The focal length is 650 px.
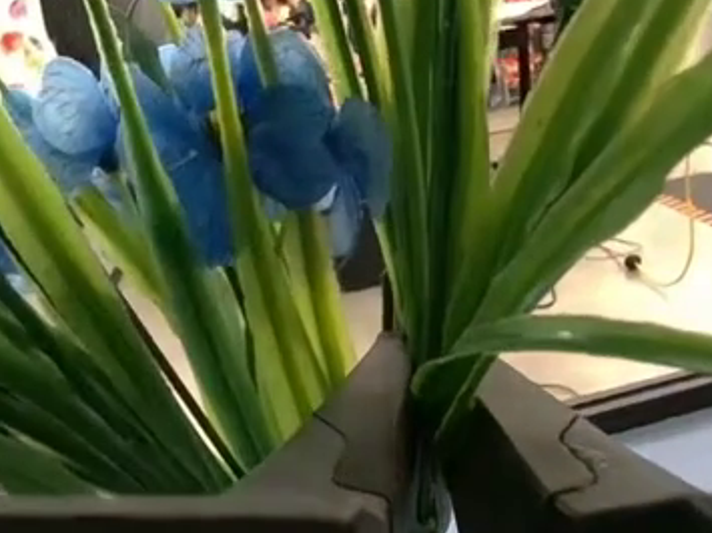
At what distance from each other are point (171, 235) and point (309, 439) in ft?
0.162

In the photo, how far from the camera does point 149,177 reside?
10.1 cm

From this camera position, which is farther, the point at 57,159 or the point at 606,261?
the point at 606,261

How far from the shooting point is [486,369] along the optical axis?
0.085 meters

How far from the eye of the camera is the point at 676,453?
0.379 meters

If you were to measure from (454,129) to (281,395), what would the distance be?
0.055 meters

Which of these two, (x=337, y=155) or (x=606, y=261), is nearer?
(x=337, y=155)

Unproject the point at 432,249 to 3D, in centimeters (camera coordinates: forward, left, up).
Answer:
(10.0, -1.2, 0.3)

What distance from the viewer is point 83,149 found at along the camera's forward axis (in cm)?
10.3

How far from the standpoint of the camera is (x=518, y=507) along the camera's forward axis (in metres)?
0.064

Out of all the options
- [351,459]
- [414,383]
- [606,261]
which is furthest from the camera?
[606,261]

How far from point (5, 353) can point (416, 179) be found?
75 mm

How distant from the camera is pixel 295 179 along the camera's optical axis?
0.106m

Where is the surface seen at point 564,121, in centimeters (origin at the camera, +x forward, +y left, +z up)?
(8.9, -2.9, 2.0)

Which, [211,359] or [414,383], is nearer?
[414,383]

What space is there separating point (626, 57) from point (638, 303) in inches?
99.67

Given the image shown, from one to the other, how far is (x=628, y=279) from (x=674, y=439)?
7.796 ft

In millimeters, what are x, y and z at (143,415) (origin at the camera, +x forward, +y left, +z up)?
(113, 37, -26)

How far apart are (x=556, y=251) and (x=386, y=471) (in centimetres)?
4.0

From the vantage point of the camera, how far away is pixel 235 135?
4.00 inches

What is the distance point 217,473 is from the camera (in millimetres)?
116

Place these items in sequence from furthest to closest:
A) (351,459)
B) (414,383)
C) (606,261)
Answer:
(606,261) → (414,383) → (351,459)

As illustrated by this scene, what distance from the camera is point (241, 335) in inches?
4.51
